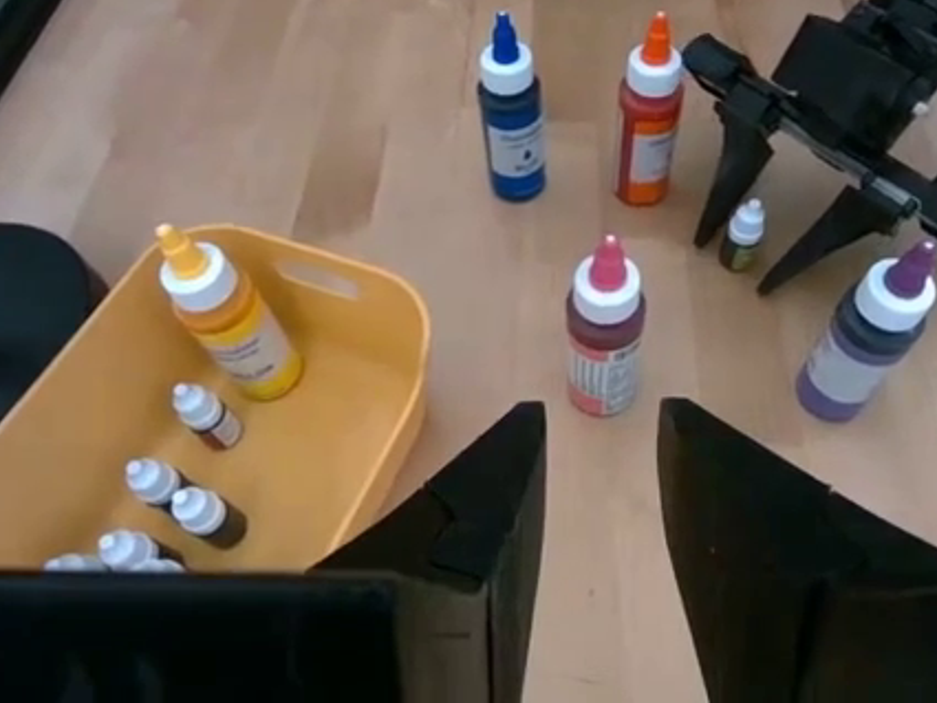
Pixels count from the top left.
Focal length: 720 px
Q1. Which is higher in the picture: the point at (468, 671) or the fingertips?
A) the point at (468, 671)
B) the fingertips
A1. B)

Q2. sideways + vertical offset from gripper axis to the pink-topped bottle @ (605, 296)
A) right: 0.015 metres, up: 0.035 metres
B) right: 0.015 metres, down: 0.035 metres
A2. B)

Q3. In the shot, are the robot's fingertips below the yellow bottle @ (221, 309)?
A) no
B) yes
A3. B)

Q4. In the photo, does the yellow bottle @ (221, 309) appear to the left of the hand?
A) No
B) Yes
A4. B)

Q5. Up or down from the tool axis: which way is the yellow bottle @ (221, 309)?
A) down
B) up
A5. A)

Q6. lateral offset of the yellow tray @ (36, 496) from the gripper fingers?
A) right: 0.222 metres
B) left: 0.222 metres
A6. B)

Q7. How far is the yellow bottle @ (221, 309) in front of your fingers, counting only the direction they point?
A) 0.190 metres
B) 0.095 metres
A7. A)

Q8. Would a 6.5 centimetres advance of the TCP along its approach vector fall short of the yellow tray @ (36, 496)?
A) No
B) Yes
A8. B)

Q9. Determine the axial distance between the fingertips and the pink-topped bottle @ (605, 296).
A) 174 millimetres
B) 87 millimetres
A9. A)

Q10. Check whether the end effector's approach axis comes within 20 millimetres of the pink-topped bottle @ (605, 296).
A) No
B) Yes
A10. A)

